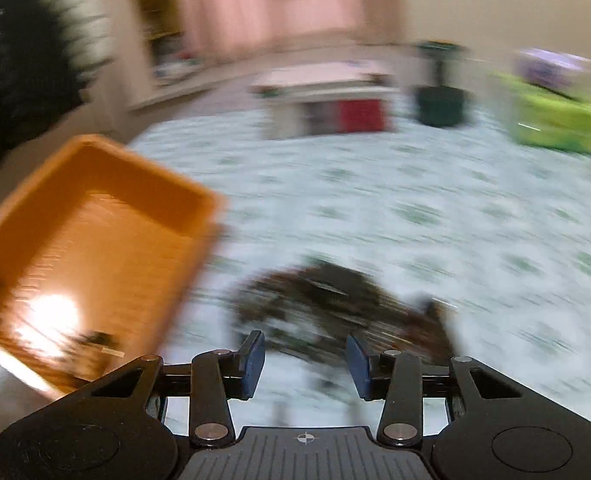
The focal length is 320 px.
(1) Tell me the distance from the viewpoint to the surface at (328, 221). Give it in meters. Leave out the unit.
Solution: 0.356
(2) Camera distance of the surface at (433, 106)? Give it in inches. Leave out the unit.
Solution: 20.0
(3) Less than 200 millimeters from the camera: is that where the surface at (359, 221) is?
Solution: nope
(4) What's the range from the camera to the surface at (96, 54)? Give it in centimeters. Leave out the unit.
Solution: 85.3
